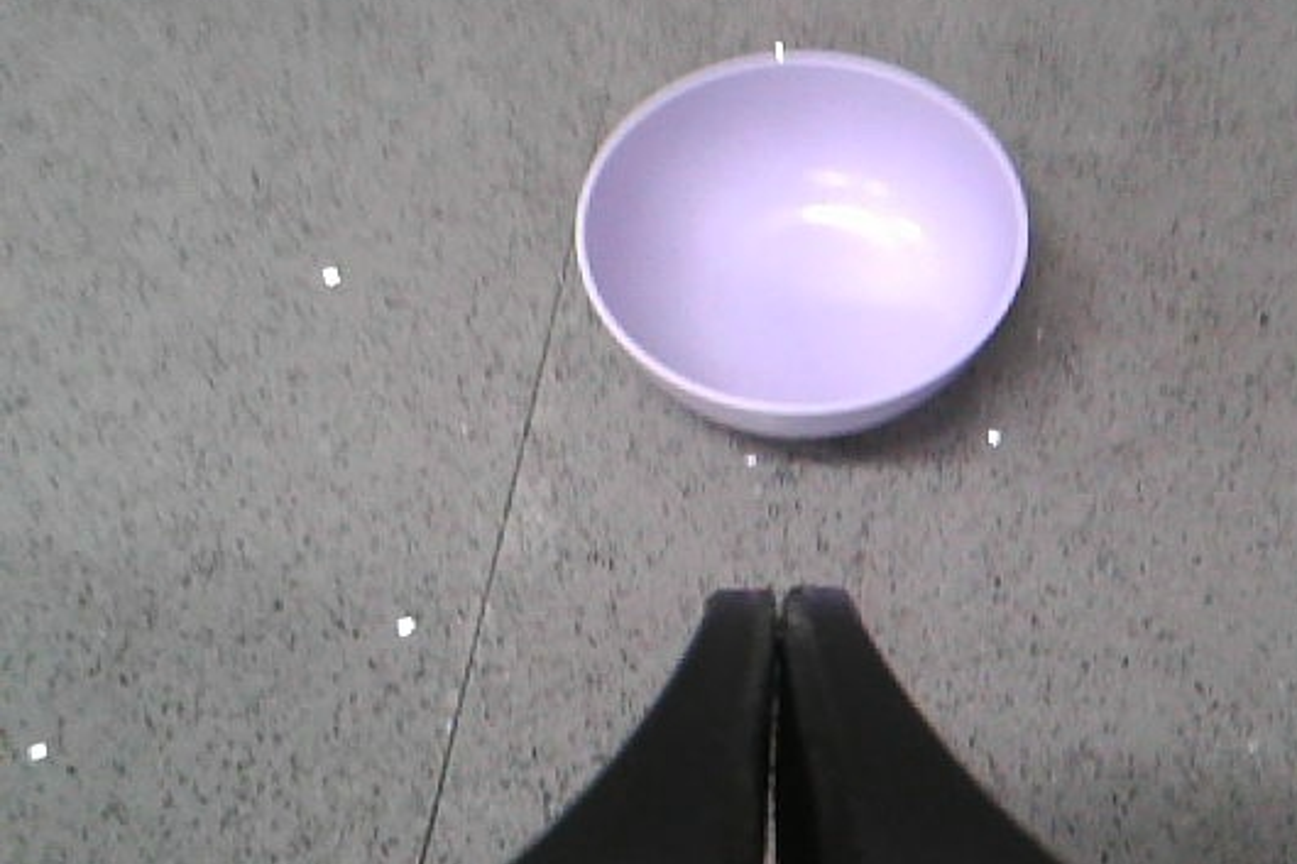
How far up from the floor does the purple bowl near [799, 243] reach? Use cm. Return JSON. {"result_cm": 6.0}
